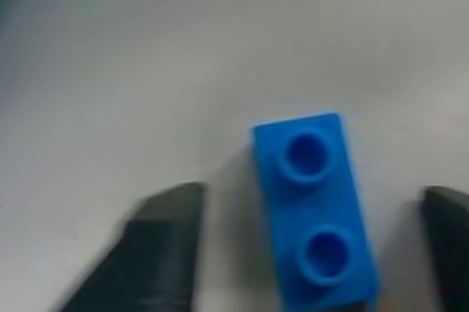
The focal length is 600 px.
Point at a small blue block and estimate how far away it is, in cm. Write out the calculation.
Location: (312, 213)
Edge pixels: (296, 119), (333, 310)
Size in the image = sqrt((333 - 296)^2 + (310 - 119)^2) = 195 px
True size: about 3.2 cm
Depth = focal length * true size / size in the image = 600 * 3.2 / 195 = 9.8 cm
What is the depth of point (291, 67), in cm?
11.2
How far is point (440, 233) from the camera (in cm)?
9.6
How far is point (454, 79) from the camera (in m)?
0.110
